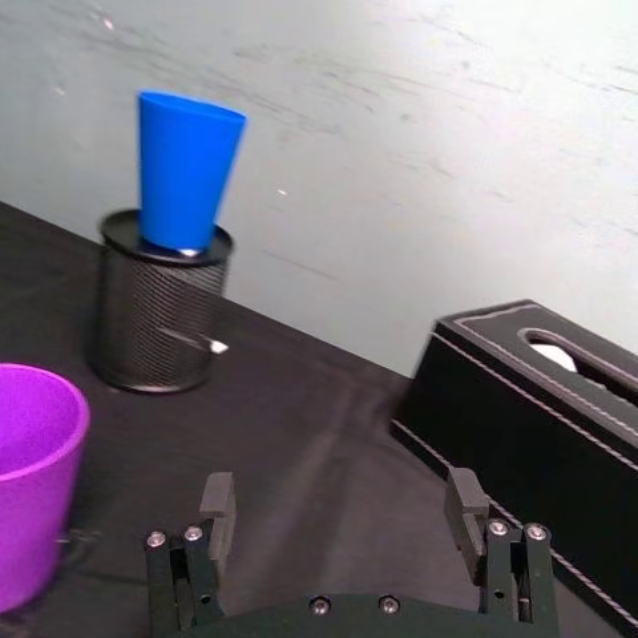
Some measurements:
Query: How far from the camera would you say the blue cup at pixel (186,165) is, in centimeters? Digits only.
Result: 28.6
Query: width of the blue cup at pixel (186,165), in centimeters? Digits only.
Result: 5.0
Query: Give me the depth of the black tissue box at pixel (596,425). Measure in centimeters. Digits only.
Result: 25.8
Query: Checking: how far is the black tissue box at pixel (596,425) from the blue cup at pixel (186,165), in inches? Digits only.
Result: 9.9
